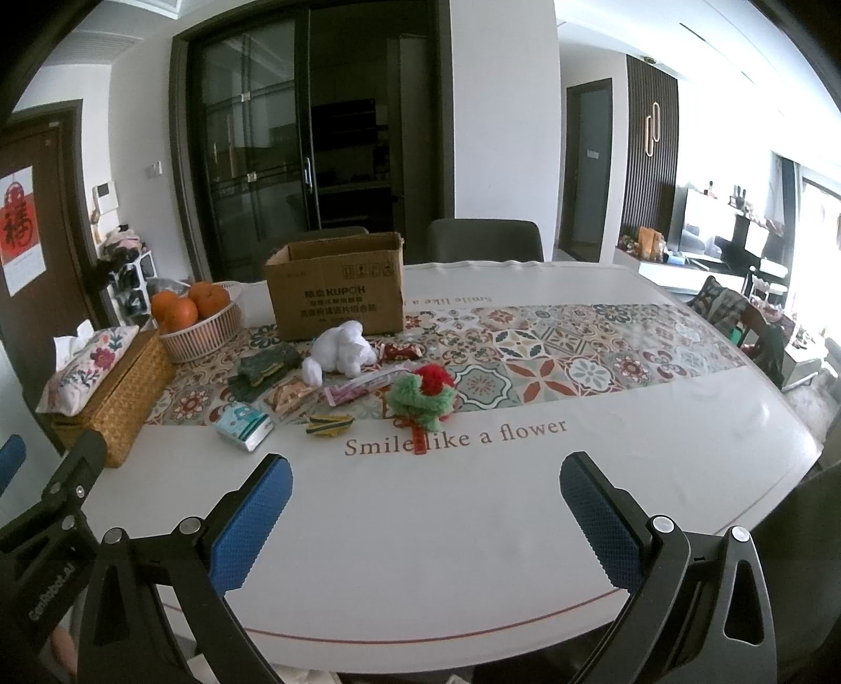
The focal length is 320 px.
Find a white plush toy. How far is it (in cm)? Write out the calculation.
Location: (342, 350)
Edge pixels: (302, 373), (366, 341)
Size in pixels = √((366 - 302)² + (373 - 341)²) = 72 px
Actual size ≈ 10.4 cm
Depth = focal length · actual size / size in pixels = 320 · 10.4 / 72 = 46.2 cm
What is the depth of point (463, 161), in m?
1.400
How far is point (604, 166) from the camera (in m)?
2.360
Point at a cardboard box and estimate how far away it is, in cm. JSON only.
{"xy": [322, 283], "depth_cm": 50.0}
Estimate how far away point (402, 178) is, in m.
1.605
